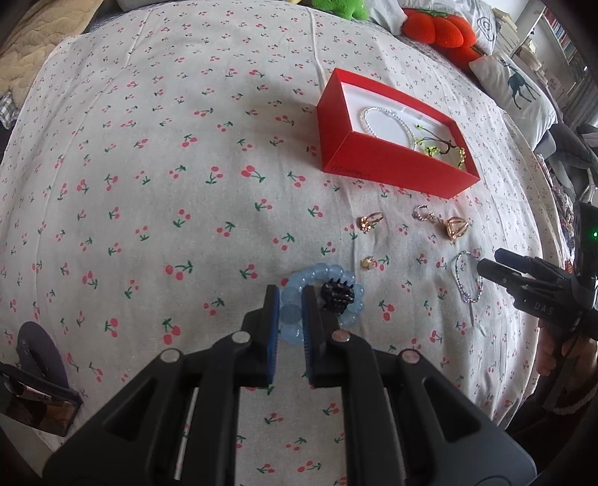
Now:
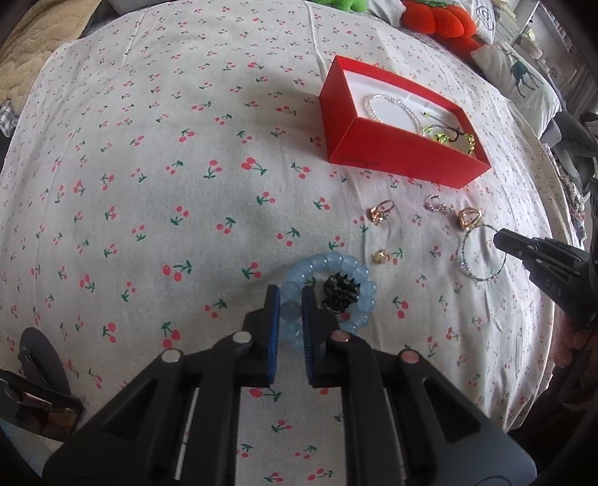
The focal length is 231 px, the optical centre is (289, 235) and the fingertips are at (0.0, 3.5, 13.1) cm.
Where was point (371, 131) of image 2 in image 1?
[364, 144]
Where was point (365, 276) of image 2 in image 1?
[352, 281]
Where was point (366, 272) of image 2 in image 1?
[353, 277]
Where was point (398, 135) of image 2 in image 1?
[391, 149]
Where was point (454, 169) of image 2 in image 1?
[444, 180]
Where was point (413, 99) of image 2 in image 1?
[407, 111]
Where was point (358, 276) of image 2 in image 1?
[348, 281]
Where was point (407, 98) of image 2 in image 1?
[401, 111]
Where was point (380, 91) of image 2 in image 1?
[376, 104]
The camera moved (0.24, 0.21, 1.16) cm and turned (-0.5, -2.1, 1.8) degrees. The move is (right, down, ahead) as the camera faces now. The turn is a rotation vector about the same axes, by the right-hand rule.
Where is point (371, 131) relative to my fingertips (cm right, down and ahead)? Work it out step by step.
In image 1: (364, 144)
Lens distortion: too large to triangulate
Depth ≈ 14.7 cm
Right of the camera ≈ 5.9 cm
Down from the camera ≈ -7.6 cm
Offset = (right, down, depth) − fingertips = (5.9, -7.6, 14.7) − (0.0, 3.5, 13.1) = (5.9, -11.1, 1.6) cm
Would closing now pinch that exact spot? no
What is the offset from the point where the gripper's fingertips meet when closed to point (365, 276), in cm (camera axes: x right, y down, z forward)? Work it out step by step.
In image 1: (352, 281)
Lens distortion: small
Without the rotation = (352, 281) rotated by (0.5, 2.1, -1.8) degrees = (362, 277)
Parallax in x = 362 − 365 = -3 px, too small to triangulate
Depth ≈ 14.0 cm
Right of the camera ≈ 4.9 cm
Down from the camera ≈ 2.6 cm
Offset = (right, down, depth) − fingertips = (4.9, 2.6, 14.0) − (0.0, 3.5, 13.1) = (4.9, -0.9, 0.9) cm
Would closing now pinch that exact spot? maybe
